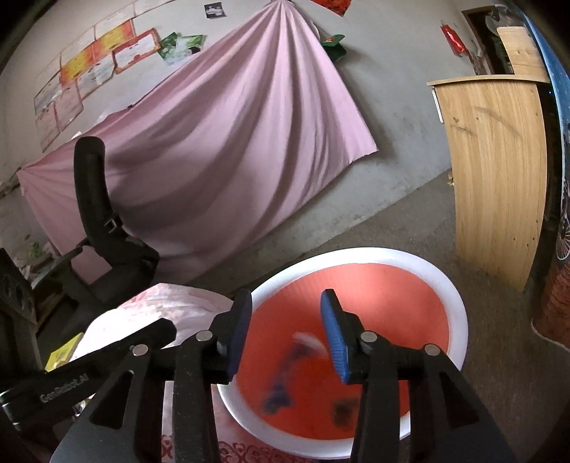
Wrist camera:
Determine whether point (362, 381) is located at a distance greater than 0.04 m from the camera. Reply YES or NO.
YES

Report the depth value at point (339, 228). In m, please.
About 1.298 m

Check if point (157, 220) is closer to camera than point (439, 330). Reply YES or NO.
NO

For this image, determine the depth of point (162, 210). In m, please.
About 0.916 m

